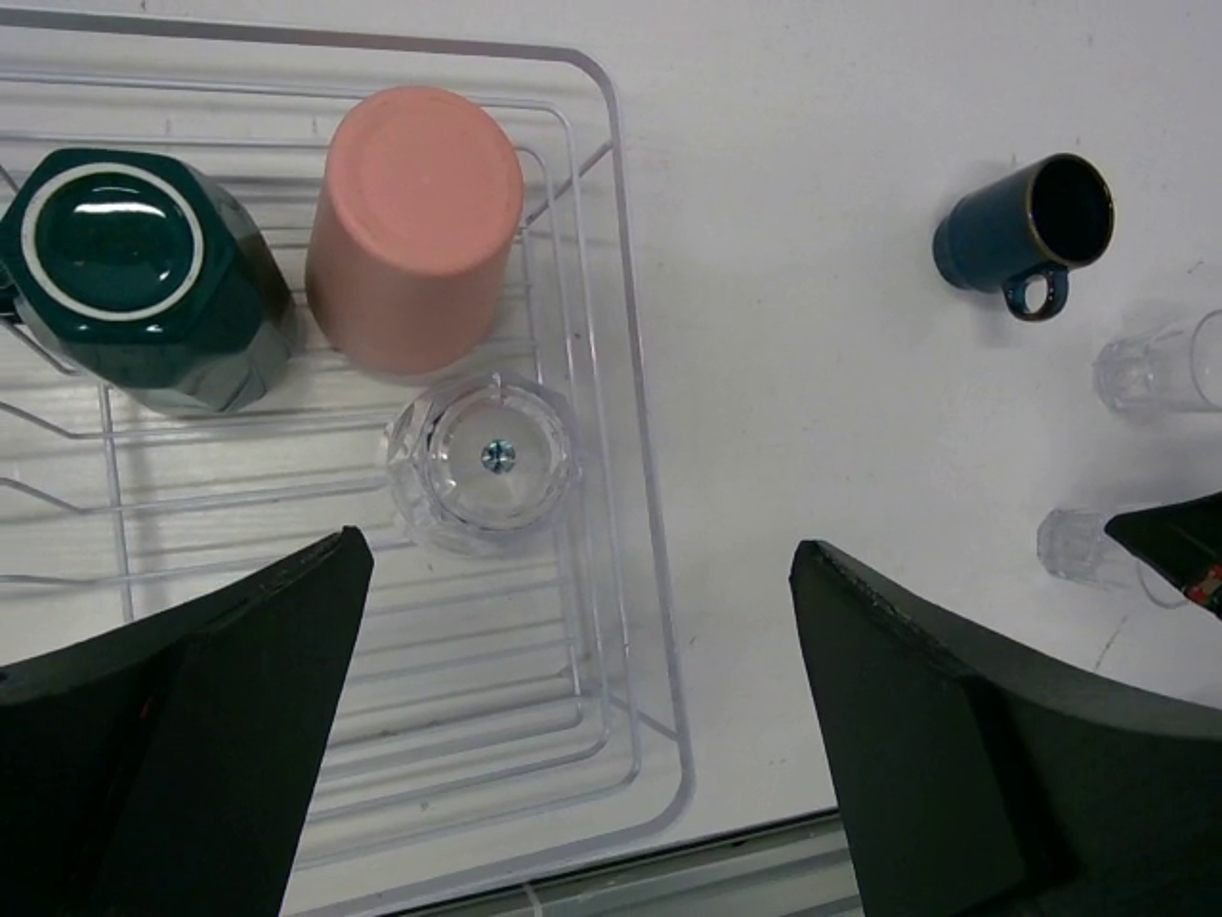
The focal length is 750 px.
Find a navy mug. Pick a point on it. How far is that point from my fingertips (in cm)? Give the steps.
Where the fingertips would meet: pixel (578, 552), depth ≈ 14.9 cm
Navy mug: pixel (1022, 234), depth ≈ 40.4 cm
Forward = object depth - fingertip depth = 40.4 - 14.9 = 25.5 cm
Right of the fingertips ≈ 23.2 cm
Down from the fingertips ≈ -14.3 cm
Distance = sqrt(forward^2 + right^2 + down^2) = sqrt(25.5^2 + 23.2^2 + (-14.3)^2) = 37.3 cm
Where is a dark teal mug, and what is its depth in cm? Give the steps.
Location: (144, 276)
Edges: (94, 373), (210, 179)
Apparent size = sqrt((210 - 94)^2 + (373 - 179)^2) = 226 px
Real size ≈ 7.1 cm
Distance = focal length * real size / apparent size = 750 * 7.1 / 226 = 23.6 cm
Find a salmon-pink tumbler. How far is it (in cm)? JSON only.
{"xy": [413, 230], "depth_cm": 23.0}
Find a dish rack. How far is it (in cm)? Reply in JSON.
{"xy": [638, 478], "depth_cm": 41.2}
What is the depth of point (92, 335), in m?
0.22
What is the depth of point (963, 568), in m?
0.47
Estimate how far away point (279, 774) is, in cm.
11.1
